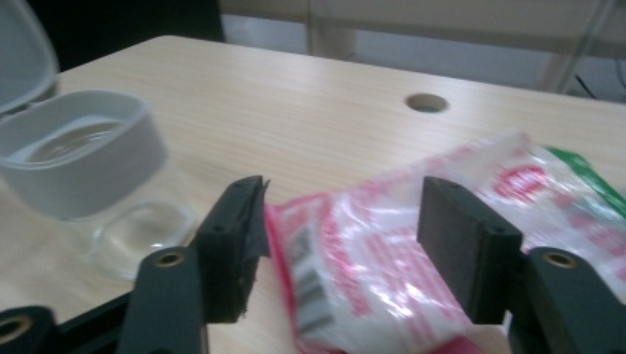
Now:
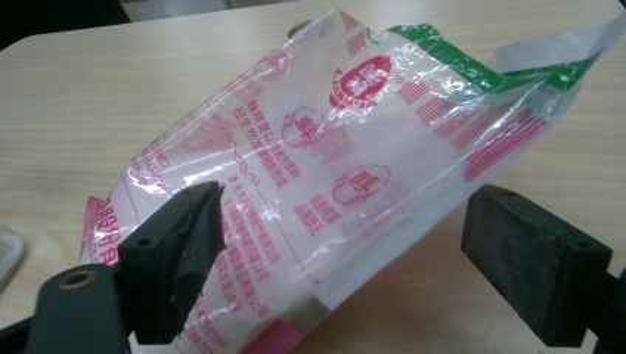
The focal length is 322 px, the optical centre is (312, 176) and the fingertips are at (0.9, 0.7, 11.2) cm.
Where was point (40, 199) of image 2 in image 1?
[198, 184]
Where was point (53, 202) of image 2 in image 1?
[210, 190]
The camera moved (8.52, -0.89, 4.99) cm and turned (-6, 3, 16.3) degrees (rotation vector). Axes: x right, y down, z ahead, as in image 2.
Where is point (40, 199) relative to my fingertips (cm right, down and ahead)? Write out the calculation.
In image 1: (198, 184)
Lens distortion: small
Without the rotation = (198, 184) rotated by (6, -3, -16.3) degrees = (181, 185)
Parallax in x = 181 - 40 = 141 px
Pixels from centre = 181 - 312 = -131 px
Depth = (focal length * move right - pixels from centre * move ahead) / parallax = (322 * 8.52 - (-131) * 4.99) / 141 = (2743.44 - (-653.69)) / 141 = 3397.13 / 141 = 24.1 cm
Right of the camera ≈ -20.6 cm
Down from the camera ≈ 1.7 cm
Offset = (right, down, depth) - fingertips = (-20.6, 1.7, 24.1) - (0.9, 0.7, 11.2) = (-21.5, 1.0, 12.9) cm
Is that point where the fingertips would close? no
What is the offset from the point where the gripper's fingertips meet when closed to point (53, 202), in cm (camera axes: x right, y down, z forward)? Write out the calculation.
In image 1: (210, 190)
Lens distortion: small
Without the rotation = (210, 190) rotated by (6, -3, -16.3) degrees = (195, 188)
Parallax in x = 195 - 53 = 142 px
Pixels from centre = 195 - 312 = -117 px
Depth = (focal length * move right - pixels from centre * move ahead) / parallax = (322 * 8.52 - (-117) * 4.99) / 142 = (2743.44 - (-583.83)) / 142 = 3327.27 / 142 = 23.4 cm
Right of the camera ≈ -19.0 cm
Down from the camera ≈ 1.9 cm
Offset = (right, down, depth) - fingertips = (-19.0, 1.9, 23.4) - (0.9, 0.7, 11.2) = (-19.9, 1.2, 12.2) cm
Is that point where the fingertips would close? no
